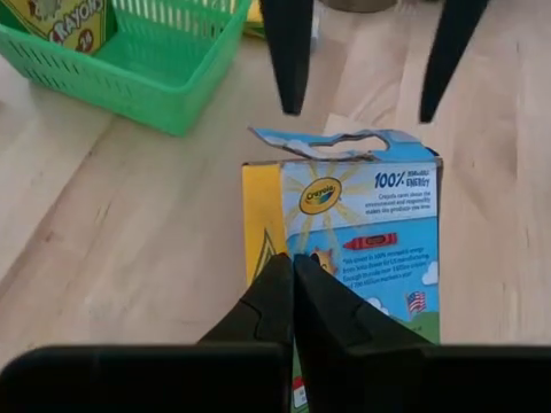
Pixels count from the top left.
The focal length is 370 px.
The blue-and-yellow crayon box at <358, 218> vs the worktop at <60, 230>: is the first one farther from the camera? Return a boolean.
false
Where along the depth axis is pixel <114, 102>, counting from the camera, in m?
Around 0.230 m.
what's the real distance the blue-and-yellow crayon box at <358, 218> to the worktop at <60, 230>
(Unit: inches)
Approximately 6.9 in.
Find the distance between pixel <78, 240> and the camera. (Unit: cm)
Looks like 20.6 cm.
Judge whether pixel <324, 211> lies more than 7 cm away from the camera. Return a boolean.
true
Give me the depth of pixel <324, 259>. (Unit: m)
Around 0.115 m.
